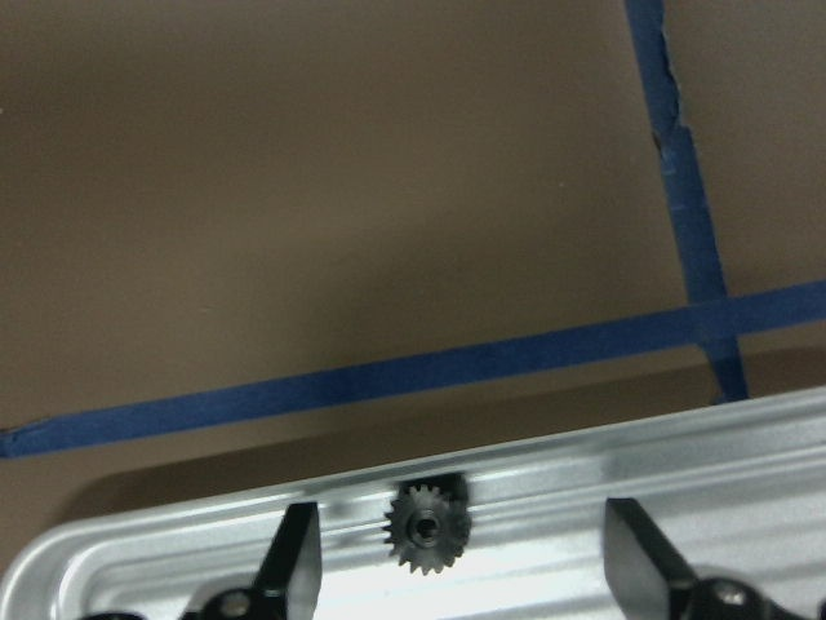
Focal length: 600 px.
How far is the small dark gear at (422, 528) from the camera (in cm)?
15.0
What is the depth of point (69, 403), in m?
0.175
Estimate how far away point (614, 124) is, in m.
0.164
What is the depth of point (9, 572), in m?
0.160
